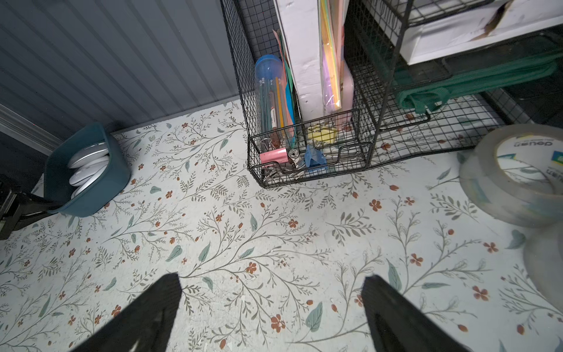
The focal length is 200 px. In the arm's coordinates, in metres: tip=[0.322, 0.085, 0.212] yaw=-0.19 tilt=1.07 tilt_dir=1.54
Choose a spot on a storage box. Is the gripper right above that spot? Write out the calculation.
Storage box: pixel (501, 20)
Spot straight below the gripper: (316, 303)
Error right in the picture ≈ 0.218 m
Error up in the picture ≈ 0.212 m
Picture right, in the arm's axes = (cos(yaw), sin(yaw)) = (cos(-0.19), sin(-0.19)) = (0.982, -0.189)
Picture up, in the arm's axes = (-sin(yaw), cos(yaw)) = (0.189, 0.982)
Move = error right × picture right + error up × picture up = 0.218 × (0.982, -0.189) + 0.212 × (0.189, 0.982) = (0.254, 0.167) m
New position = tip + move = (0.322, 0.085) + (0.254, 0.167) = (0.576, 0.252) m
Distance to move = √(0.254² + 0.167²) = 0.304 m
Lined up (within 0.02 m)? 0.304 ≥ 0.02, so no
